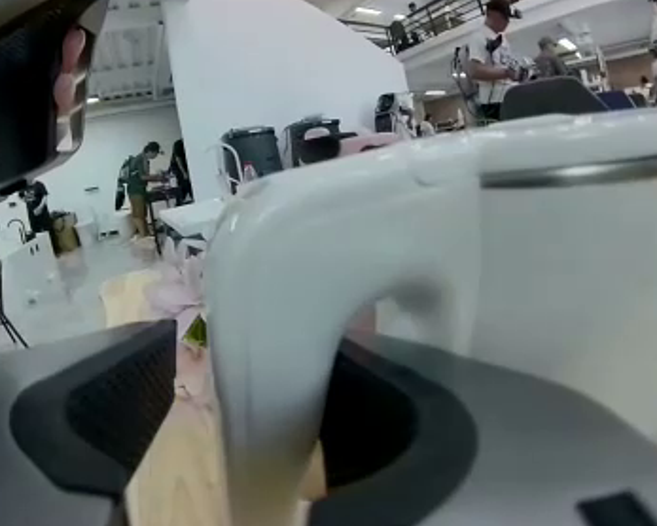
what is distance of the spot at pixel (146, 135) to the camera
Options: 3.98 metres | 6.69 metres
3.98 metres
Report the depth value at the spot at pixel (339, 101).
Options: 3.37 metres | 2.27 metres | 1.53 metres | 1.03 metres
3.37 metres
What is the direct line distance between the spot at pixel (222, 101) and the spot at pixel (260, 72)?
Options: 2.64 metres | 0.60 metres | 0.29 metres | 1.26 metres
0.60 metres
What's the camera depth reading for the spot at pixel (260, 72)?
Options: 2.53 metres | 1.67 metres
2.53 metres
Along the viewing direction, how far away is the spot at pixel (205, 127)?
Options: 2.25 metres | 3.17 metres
2.25 metres
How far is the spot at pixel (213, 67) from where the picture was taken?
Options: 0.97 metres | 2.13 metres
2.13 metres
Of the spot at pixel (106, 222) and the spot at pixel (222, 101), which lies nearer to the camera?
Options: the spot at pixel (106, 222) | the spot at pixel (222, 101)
the spot at pixel (222, 101)
